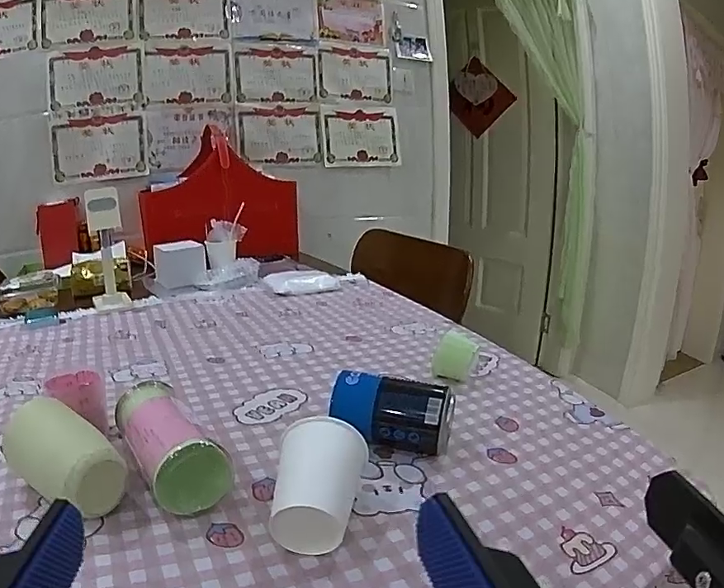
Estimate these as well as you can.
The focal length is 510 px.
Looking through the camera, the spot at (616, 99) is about two hundred four centimetres away.
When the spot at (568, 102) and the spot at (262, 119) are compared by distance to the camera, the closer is the spot at (262, 119).
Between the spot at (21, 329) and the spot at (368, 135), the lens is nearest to the spot at (21, 329).
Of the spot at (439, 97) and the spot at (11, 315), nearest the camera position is the spot at (11, 315).
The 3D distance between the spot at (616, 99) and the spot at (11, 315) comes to two hundred forty-four centimetres.
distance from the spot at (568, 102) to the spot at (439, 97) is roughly seventy-two centimetres
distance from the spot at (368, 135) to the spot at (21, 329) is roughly one hundred twenty-four centimetres
